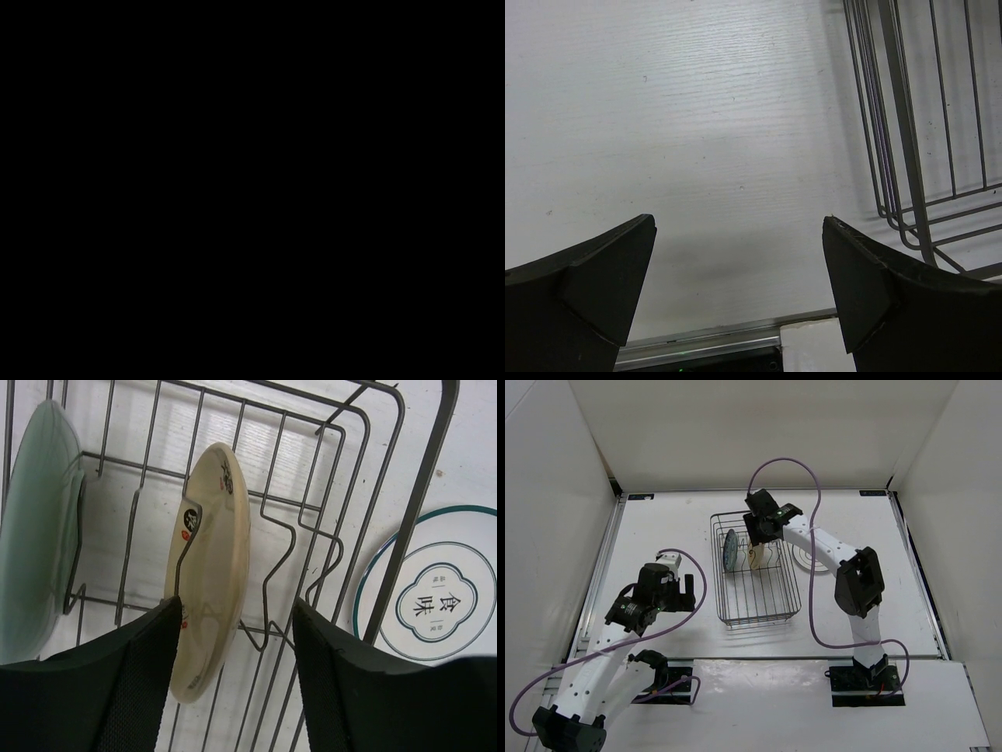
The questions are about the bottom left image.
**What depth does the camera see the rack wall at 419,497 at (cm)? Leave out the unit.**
14.8

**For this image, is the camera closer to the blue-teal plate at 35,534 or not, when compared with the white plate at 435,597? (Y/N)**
Y

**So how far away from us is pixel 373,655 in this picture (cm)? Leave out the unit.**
8.0

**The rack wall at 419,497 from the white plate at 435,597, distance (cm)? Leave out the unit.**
17.5

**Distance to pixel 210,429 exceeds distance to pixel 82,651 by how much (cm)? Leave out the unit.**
15.7

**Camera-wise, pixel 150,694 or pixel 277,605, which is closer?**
pixel 150,694

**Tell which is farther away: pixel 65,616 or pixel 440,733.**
pixel 65,616

